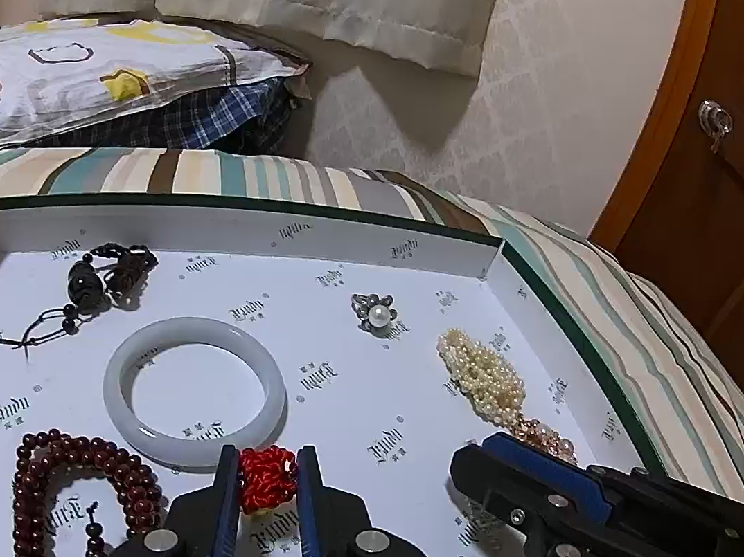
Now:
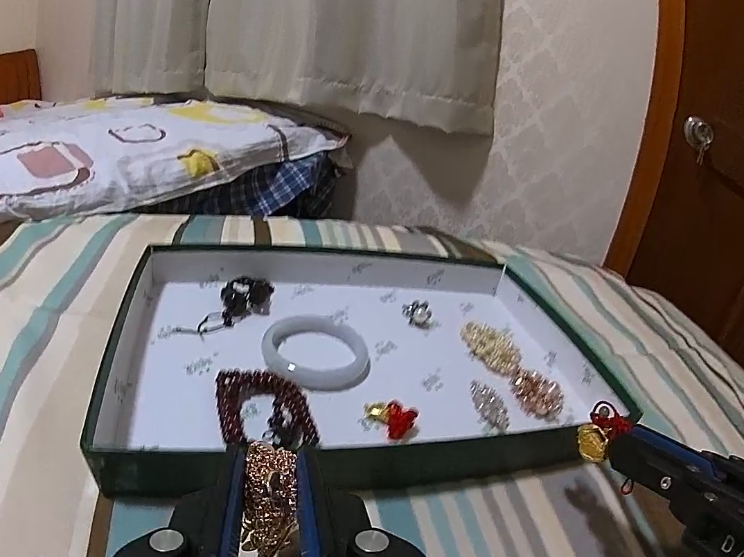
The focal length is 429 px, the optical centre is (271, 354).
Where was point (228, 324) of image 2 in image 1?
[69, 328]
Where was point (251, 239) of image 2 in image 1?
[143, 184]
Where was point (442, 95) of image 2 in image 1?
[424, 26]
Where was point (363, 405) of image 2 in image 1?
hidden
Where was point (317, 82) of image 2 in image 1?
[279, 2]
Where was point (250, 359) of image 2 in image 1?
[89, 401]
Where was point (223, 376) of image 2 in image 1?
[29, 444]
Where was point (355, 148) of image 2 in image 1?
[315, 78]
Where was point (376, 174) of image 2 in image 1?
[337, 109]
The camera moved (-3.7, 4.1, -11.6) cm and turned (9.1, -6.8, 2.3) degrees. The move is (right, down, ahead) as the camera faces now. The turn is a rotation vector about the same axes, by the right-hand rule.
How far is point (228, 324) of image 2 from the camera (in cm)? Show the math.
In image 1: (69, 328)
Lens distortion: too large to triangulate
Depth by eye ≈ 29.7 cm
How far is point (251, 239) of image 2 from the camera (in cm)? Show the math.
In image 1: (143, 184)
Lens distortion: too large to triangulate
Depth by eye ≈ 40.7 cm
